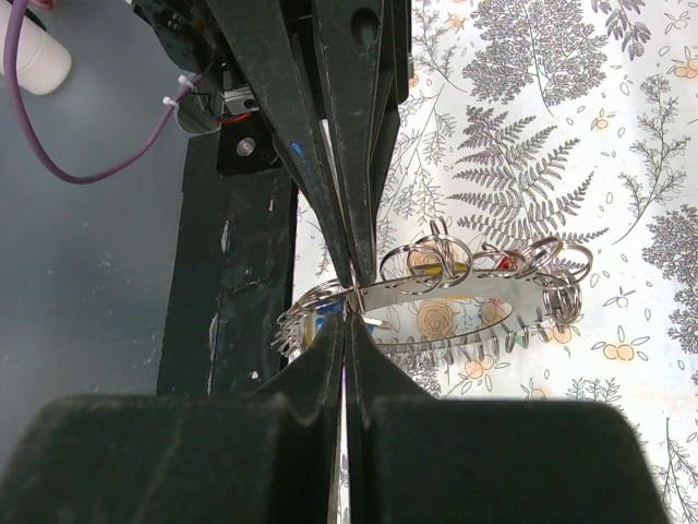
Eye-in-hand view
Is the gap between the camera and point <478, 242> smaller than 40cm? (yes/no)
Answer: yes
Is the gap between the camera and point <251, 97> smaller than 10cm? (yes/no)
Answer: no
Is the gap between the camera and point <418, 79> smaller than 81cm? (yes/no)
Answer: yes
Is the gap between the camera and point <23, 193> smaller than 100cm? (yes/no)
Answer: yes
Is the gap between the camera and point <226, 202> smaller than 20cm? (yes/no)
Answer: no
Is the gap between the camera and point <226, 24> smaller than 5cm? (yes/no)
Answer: no
